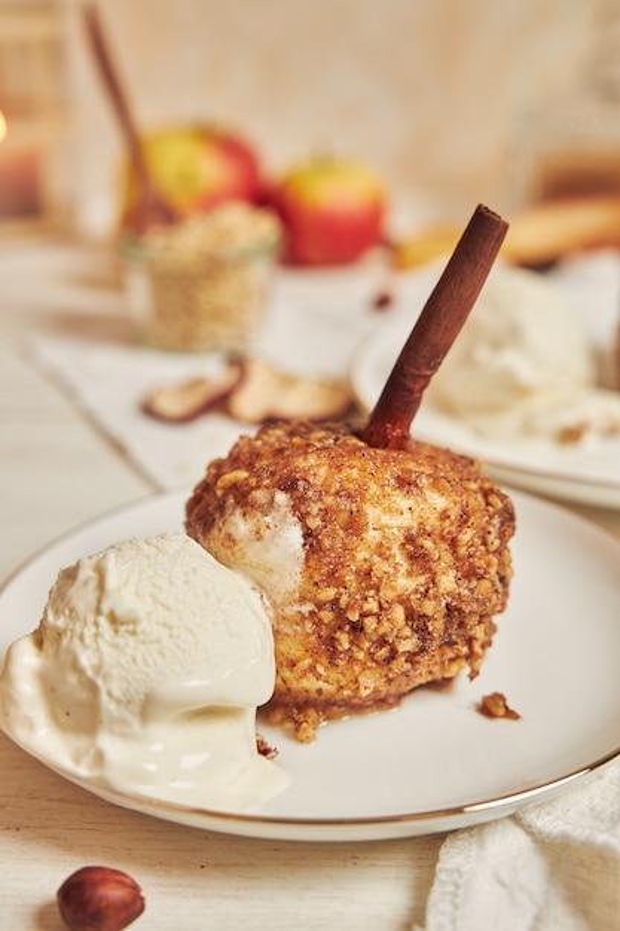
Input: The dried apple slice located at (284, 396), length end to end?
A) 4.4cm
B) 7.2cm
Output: A
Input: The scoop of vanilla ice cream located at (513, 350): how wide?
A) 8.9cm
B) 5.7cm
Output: B
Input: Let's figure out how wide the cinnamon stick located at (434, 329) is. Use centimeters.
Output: 1.1cm.
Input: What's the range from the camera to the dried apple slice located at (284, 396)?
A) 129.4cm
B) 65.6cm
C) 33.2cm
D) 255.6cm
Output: B
